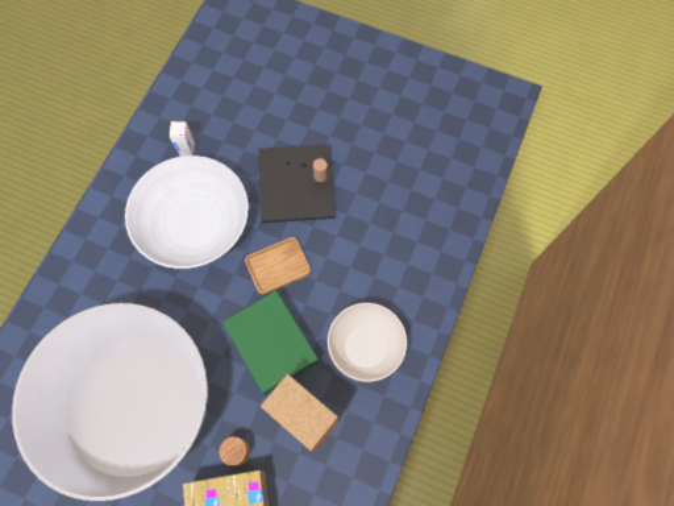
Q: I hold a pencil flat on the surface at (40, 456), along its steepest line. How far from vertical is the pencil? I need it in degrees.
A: 10
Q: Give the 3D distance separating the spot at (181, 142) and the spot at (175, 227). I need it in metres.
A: 0.138
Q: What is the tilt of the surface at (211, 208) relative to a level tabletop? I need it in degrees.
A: 4
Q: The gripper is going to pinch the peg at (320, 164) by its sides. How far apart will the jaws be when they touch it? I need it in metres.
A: 0.022
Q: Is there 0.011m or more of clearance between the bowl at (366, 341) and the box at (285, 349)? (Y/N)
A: Y
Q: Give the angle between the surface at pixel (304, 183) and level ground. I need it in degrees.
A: 0
